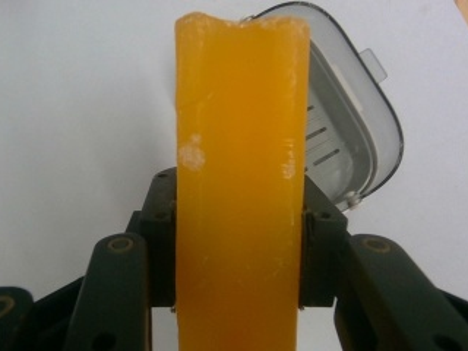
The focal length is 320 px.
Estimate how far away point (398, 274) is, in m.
0.062
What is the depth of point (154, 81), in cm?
22.7
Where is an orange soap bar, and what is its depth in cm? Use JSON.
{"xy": [242, 59], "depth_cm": 7.1}
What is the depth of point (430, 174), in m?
0.239
